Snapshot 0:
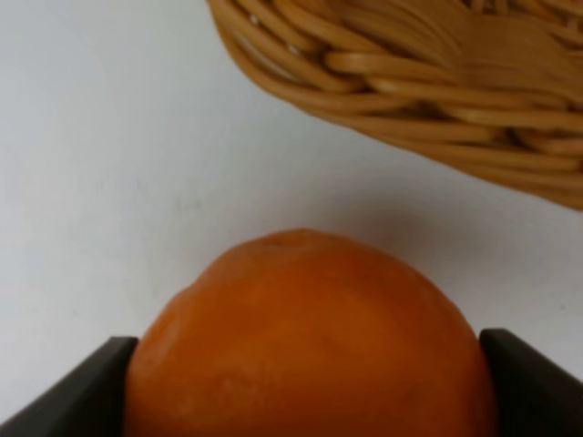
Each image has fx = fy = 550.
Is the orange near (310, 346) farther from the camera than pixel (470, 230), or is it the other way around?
Looks like pixel (470, 230).
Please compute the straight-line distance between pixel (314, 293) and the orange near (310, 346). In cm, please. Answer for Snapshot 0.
Looks like 0.9 cm.
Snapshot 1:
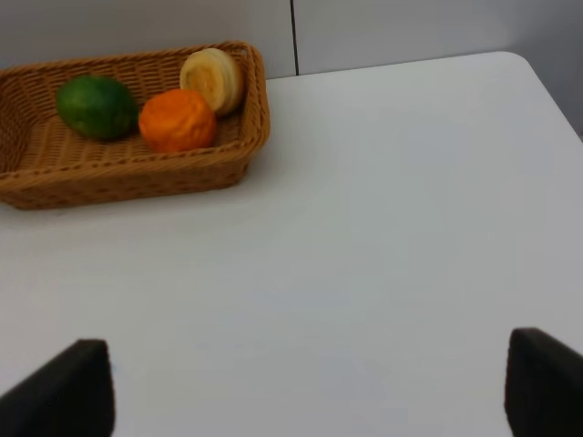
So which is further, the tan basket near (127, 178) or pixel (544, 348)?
The tan basket near (127, 178) sits farther back.
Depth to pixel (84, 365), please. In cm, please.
Maybe 10.6 cm.
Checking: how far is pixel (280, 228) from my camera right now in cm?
I'd estimate 50.6 cm.
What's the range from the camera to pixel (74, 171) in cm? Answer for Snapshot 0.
Depth: 15.1 cm.
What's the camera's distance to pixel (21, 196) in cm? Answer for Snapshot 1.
50.9 cm from the camera.
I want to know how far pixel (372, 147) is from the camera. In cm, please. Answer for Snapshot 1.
It's about 57.9 cm away.
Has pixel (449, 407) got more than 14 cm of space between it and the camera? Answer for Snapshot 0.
no
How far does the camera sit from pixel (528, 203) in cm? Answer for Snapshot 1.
I'd estimate 50.4 cm.
